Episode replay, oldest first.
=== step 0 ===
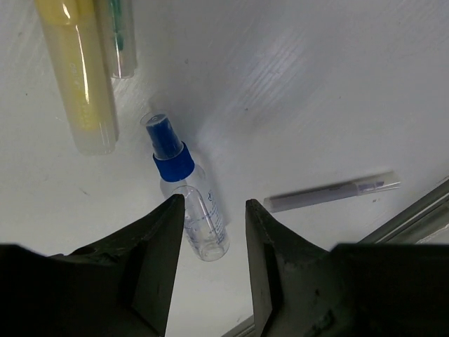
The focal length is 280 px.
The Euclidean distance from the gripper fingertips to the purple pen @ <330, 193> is 13.0 cm.
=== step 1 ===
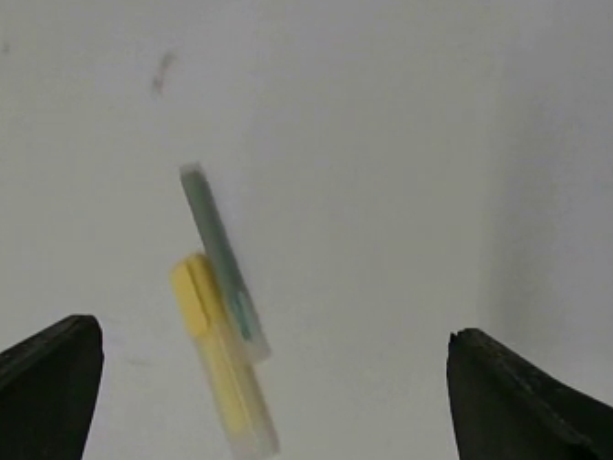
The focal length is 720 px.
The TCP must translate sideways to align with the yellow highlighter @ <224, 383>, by 3.5 cm to the left.
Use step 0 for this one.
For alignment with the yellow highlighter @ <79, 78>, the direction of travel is left.
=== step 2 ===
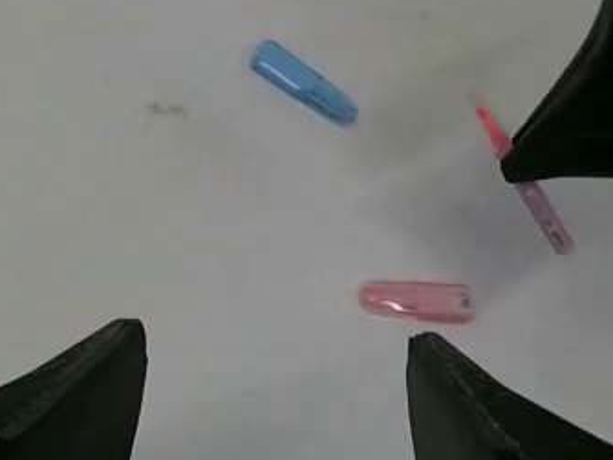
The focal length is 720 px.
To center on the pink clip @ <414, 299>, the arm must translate right.
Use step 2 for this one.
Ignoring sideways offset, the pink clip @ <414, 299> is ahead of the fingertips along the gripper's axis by 20.2 cm.
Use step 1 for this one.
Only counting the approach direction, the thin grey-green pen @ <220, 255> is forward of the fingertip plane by 16.9 cm.
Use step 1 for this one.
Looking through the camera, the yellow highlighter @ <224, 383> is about 37.8 cm away.
